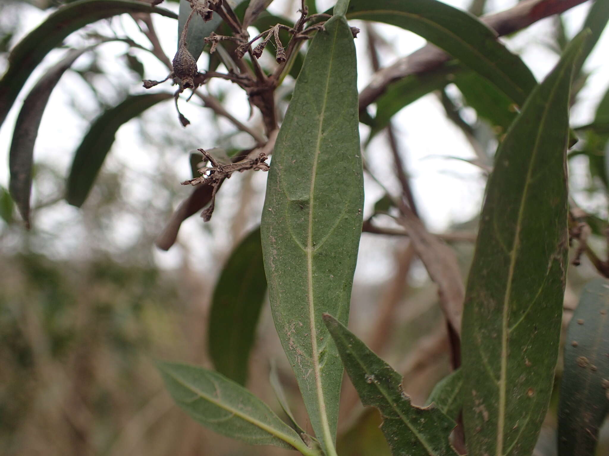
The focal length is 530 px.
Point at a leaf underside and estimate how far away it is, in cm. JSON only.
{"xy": [316, 220], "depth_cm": 11.3}
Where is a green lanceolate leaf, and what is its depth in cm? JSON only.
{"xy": [30, 132], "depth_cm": 14.5}
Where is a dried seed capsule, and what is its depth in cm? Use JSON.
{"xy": [185, 67], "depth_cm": 10.5}
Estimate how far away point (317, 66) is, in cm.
10.7
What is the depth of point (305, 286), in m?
0.113
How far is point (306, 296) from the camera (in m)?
0.113
